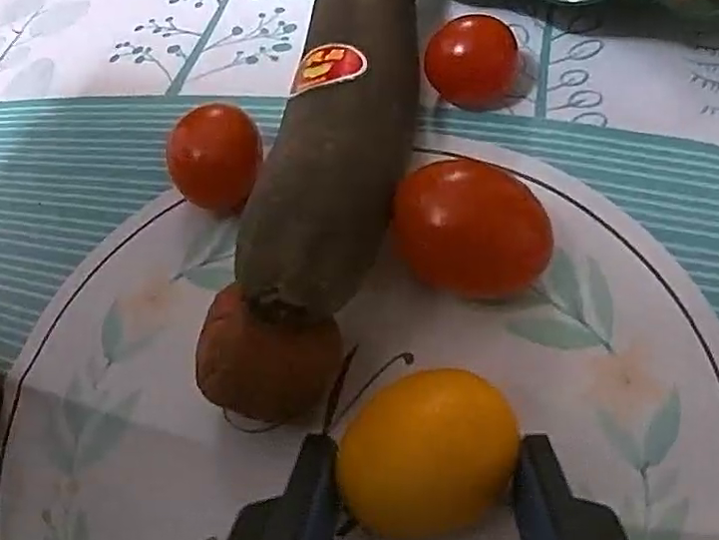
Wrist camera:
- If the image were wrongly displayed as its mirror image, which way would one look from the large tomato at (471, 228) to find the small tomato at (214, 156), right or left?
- right
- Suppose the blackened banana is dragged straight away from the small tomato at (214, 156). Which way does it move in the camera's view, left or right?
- right
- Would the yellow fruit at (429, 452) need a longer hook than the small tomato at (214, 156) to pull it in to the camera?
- no
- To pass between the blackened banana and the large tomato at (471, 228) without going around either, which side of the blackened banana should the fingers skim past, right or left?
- right
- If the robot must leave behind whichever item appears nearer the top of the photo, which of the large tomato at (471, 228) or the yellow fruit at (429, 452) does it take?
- the yellow fruit
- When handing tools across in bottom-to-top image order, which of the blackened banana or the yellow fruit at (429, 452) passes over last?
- the blackened banana
